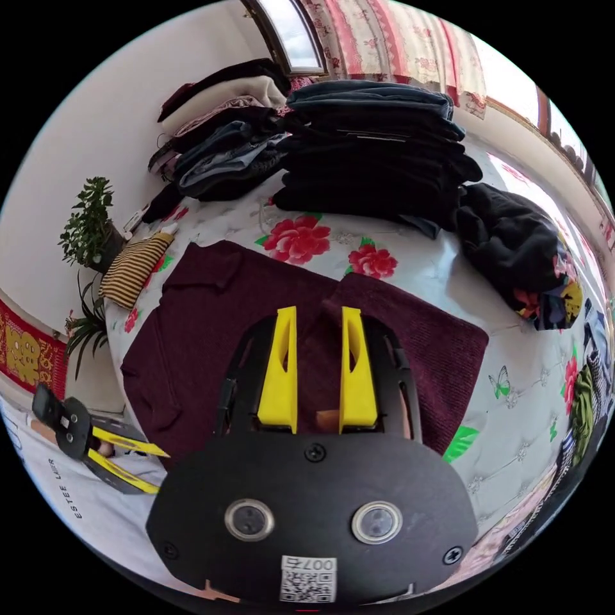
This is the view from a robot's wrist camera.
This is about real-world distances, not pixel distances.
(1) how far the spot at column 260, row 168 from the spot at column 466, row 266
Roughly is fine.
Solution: ~0.52m
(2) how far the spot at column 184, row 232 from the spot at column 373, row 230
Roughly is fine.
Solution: ~0.54m
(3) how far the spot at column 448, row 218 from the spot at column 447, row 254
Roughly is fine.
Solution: ~0.06m
